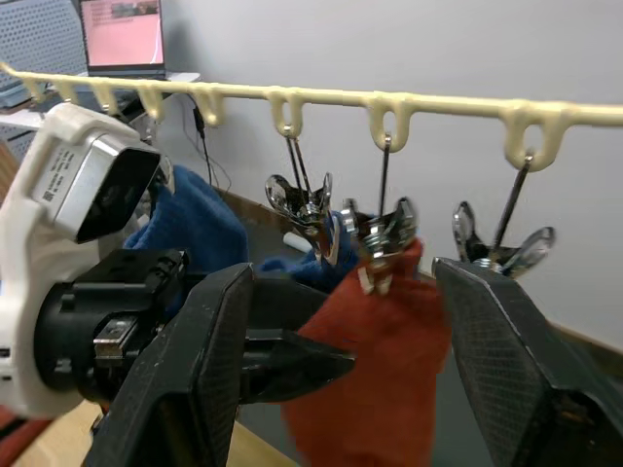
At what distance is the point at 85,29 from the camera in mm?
1096

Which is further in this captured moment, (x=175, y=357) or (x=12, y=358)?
(x=12, y=358)

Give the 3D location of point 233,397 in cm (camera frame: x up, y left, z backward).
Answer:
(-3.5, 1.7, -8.0)

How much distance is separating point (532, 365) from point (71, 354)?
0.14 meters

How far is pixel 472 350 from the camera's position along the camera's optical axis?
8.3 cm

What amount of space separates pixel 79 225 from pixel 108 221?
15 mm

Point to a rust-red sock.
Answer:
(376, 361)

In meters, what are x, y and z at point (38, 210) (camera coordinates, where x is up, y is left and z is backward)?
(0.007, 0.094, -0.128)

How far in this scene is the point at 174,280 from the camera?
6.08 inches

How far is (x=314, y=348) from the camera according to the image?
137mm

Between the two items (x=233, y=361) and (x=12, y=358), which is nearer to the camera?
(x=233, y=361)

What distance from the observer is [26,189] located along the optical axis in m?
0.13

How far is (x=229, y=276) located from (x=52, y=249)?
90 mm

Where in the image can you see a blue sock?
(190, 228)

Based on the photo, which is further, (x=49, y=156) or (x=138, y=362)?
(x=49, y=156)

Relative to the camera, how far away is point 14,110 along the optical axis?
3.282ft

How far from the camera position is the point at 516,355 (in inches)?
2.59

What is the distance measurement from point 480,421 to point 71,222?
0.447ft

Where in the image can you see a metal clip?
(382, 238)

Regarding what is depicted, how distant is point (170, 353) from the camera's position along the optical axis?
67mm
